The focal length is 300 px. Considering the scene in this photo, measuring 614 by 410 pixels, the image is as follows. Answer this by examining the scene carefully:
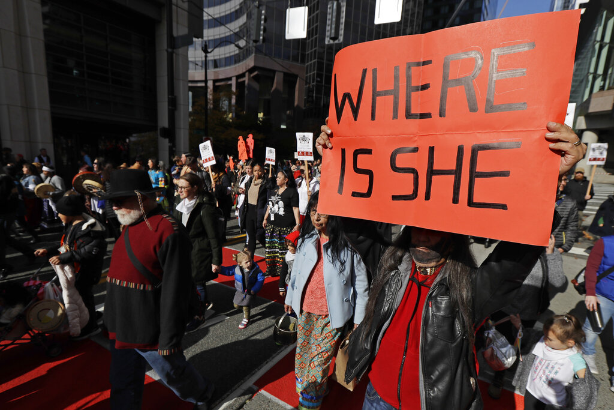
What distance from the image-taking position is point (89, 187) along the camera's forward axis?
3658mm

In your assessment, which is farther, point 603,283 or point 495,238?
point 603,283

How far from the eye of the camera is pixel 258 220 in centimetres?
611

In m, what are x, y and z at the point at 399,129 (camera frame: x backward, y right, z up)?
(-1.62, 0.50, 0.40)

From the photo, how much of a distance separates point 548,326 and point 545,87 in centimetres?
196

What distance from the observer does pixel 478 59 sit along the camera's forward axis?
141 centimetres

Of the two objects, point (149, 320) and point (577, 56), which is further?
point (577, 56)

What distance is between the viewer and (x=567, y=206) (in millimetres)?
5086

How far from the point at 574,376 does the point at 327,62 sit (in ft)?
143

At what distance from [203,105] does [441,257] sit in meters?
31.0

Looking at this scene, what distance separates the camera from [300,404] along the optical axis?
8.43 ft

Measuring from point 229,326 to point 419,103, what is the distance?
359cm

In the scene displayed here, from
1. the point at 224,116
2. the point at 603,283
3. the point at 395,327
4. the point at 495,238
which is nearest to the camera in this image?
the point at 495,238

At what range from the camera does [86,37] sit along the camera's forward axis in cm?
1509

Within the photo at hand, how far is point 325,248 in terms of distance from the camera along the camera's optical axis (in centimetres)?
251

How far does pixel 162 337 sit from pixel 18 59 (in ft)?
52.2

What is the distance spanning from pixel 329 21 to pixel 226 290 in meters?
6.84

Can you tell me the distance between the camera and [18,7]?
468 inches

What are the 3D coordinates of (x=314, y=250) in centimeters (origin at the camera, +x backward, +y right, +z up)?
(-255, 6, -38)

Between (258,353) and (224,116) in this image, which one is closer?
(258,353)

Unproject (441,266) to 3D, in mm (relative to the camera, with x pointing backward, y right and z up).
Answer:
(-1667, 743, -339)

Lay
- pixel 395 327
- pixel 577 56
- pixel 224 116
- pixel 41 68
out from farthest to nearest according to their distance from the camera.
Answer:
pixel 224 116
pixel 577 56
pixel 41 68
pixel 395 327

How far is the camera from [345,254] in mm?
2459
